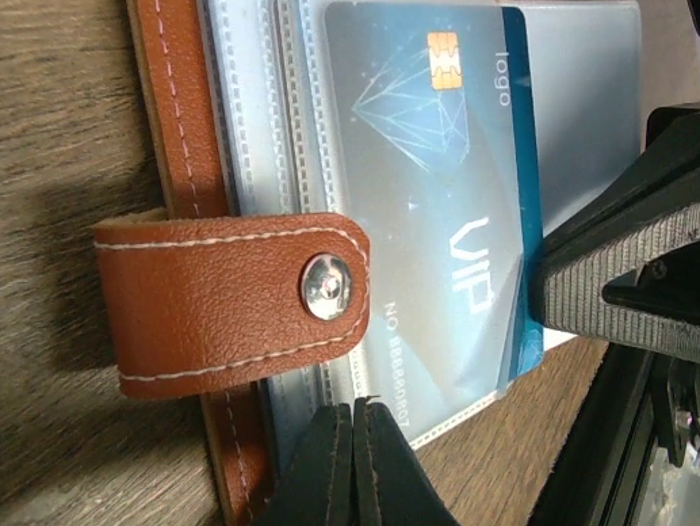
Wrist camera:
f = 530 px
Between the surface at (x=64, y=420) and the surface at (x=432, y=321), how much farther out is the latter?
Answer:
4 cm
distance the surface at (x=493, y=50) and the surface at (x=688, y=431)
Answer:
33 cm
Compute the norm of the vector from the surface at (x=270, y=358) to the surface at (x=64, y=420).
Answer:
3 cm
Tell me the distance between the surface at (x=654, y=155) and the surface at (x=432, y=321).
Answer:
8 cm
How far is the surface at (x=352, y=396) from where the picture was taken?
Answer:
10 cm
